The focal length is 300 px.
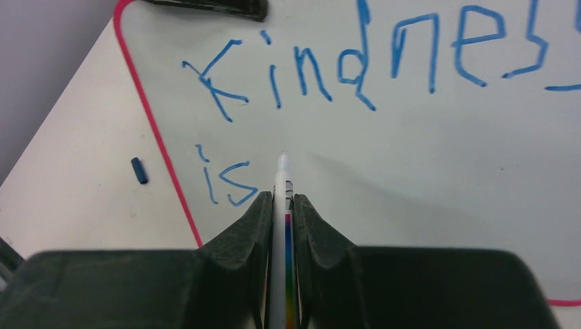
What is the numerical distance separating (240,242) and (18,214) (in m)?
0.581

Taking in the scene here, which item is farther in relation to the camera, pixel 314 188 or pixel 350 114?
pixel 314 188

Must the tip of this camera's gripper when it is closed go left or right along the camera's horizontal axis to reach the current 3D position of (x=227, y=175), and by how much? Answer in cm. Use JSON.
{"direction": "left", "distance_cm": 4.9}

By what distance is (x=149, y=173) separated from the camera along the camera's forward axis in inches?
16.83

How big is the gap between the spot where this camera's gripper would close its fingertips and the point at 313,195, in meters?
0.100

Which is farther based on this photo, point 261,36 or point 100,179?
point 100,179

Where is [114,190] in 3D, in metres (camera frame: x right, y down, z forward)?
(-0.258, 0.038, 0.436)

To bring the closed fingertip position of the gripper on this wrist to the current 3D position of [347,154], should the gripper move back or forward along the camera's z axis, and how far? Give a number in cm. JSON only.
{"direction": "forward", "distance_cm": 7.2}

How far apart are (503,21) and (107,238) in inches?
19.12

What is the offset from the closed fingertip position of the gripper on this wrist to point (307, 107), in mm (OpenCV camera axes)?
(17, -59, 63)

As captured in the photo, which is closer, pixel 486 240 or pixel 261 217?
pixel 261 217

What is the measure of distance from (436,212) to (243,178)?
15.7 cm

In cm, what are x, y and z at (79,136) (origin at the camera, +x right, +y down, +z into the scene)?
(-34.9, -4.6, 49.1)

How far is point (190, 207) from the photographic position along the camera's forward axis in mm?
287

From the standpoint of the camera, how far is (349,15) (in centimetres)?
18.1

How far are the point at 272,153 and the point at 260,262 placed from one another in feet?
0.544

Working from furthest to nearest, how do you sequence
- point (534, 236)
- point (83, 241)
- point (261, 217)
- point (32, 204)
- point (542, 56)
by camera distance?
1. point (32, 204)
2. point (83, 241)
3. point (534, 236)
4. point (542, 56)
5. point (261, 217)

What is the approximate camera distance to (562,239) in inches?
8.44

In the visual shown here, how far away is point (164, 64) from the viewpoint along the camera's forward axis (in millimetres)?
223

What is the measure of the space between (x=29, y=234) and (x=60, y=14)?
1.284ft

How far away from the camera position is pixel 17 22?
491 millimetres

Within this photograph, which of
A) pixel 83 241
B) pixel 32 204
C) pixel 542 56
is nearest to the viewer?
pixel 542 56

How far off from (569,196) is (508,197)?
35mm

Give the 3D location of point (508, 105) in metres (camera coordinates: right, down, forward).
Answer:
(0.136, -0.036, 0.182)

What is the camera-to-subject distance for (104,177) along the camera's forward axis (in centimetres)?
44.8

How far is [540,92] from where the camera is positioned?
175 millimetres

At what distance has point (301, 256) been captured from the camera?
0.261ft
